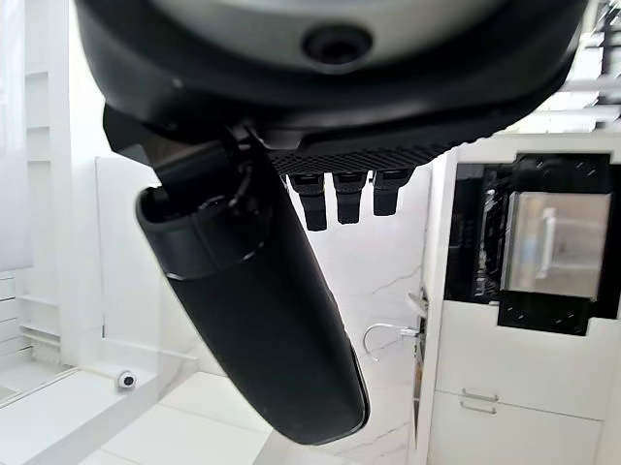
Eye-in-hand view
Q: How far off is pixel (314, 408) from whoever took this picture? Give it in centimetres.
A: 7.9
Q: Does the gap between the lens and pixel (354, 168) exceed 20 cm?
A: No
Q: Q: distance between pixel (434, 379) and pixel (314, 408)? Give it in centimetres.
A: 133.5
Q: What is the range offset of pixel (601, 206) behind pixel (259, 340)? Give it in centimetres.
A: 73.1
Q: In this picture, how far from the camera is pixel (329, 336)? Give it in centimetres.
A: 7.3
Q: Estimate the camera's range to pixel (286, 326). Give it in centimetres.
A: 6.7
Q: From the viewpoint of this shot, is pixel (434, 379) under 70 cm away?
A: No
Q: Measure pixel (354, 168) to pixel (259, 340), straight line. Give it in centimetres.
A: 5.6
